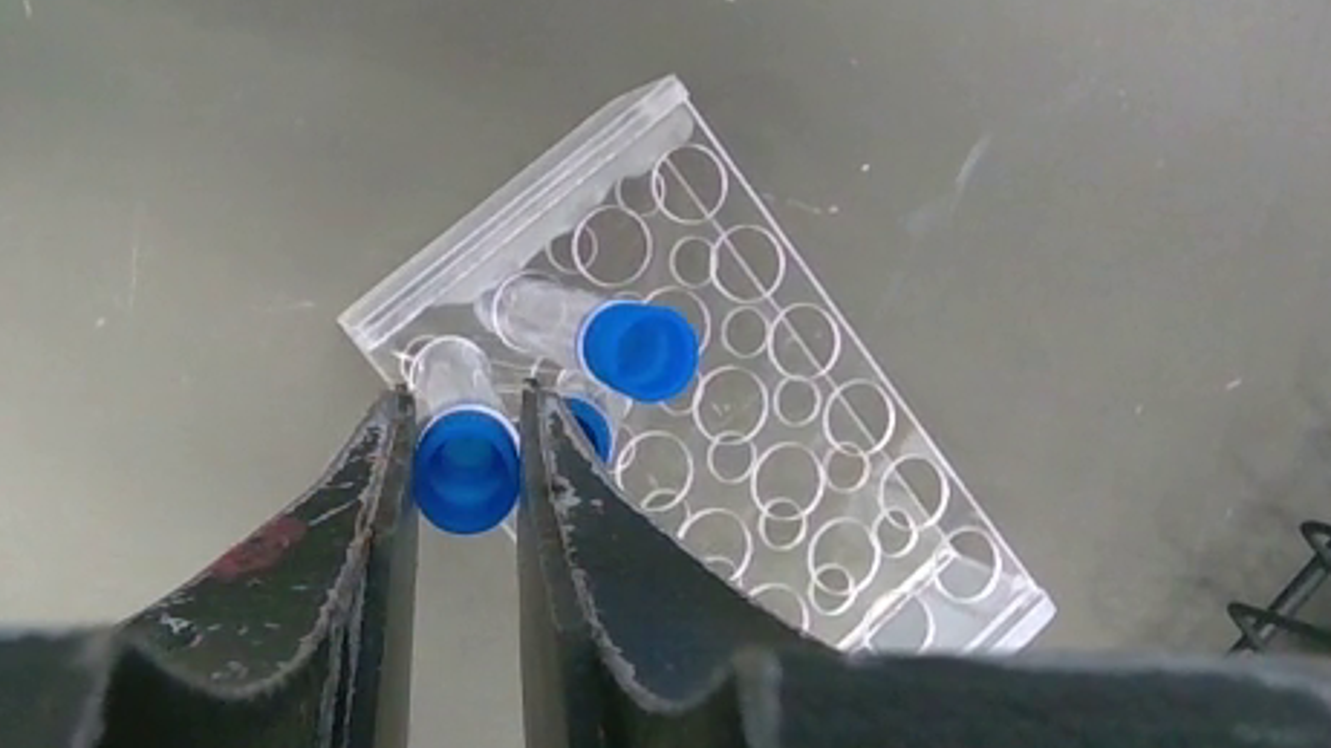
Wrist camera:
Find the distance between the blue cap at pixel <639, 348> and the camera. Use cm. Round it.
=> The camera's distance to the blue cap at pixel <639, 348> comes out to 15 centimetres.
